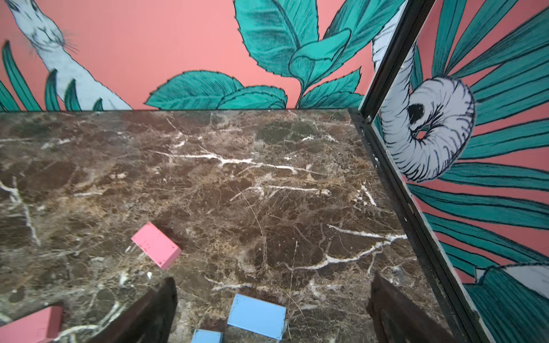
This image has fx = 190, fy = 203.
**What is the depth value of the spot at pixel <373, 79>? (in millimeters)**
435mm

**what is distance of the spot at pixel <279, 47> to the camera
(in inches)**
15.2in

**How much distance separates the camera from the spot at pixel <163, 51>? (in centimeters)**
37.4cm

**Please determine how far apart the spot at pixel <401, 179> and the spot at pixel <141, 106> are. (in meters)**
0.600m

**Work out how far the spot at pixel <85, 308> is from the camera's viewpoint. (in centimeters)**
22.0cm

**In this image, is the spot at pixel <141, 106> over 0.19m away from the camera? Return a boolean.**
true

